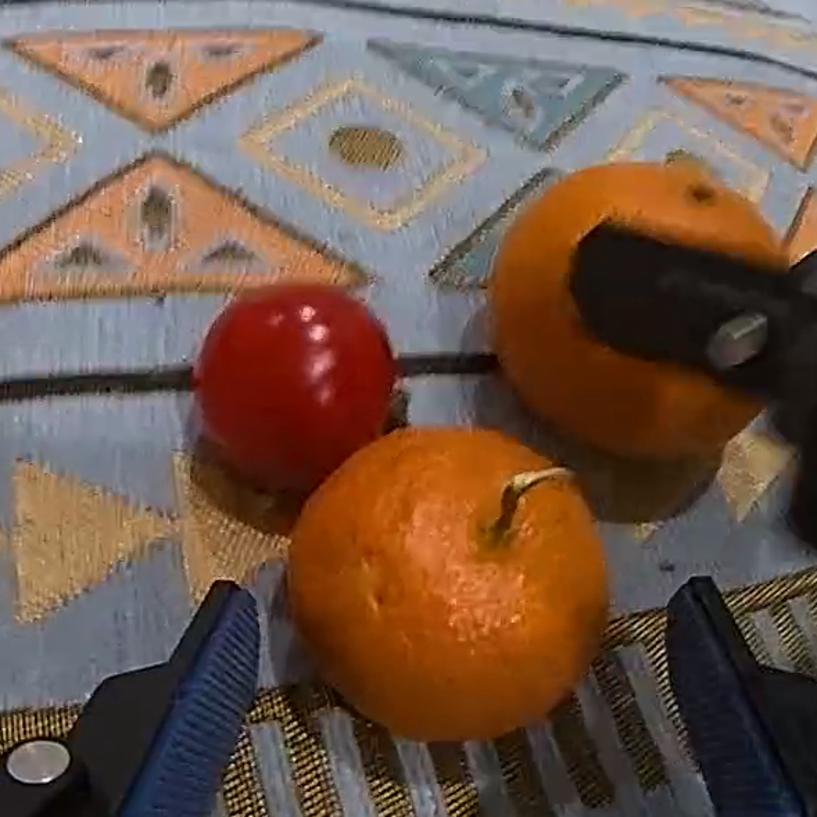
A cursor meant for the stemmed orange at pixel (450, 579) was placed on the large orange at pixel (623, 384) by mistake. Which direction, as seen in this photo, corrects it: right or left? left
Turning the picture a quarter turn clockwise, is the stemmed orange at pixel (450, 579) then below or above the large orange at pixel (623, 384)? above
